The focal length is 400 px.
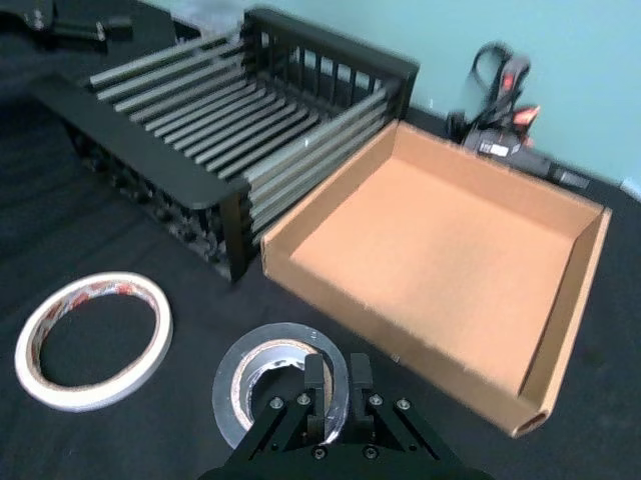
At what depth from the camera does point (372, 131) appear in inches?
14.33

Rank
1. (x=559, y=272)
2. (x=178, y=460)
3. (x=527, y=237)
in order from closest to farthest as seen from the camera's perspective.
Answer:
(x=178, y=460) → (x=559, y=272) → (x=527, y=237)

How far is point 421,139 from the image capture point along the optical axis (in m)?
0.38

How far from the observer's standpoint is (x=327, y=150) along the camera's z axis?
314mm

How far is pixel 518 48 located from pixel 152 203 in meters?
0.38

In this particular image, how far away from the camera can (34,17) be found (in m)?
0.31

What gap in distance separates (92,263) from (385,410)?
25.5 cm

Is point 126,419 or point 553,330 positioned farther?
point 553,330

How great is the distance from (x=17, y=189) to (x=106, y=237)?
11.2 cm

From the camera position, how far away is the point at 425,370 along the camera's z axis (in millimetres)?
250

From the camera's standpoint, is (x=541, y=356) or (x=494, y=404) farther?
(x=541, y=356)

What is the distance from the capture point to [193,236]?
1.030ft

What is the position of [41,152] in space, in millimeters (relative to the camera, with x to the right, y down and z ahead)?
(-280, -93, 388)

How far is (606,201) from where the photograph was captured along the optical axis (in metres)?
0.38

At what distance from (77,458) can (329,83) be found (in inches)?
15.71

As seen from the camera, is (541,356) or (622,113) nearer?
(541,356)

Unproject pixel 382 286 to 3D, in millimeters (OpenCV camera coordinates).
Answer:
(45, 31, 301)

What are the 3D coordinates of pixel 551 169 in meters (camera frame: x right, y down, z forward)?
(0.222, -0.075, 0.381)

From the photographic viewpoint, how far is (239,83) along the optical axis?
47.0 cm

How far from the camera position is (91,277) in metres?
0.28

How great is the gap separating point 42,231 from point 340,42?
31.9 cm

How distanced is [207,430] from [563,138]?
424 millimetres

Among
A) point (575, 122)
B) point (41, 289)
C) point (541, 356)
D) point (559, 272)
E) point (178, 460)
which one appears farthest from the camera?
point (575, 122)
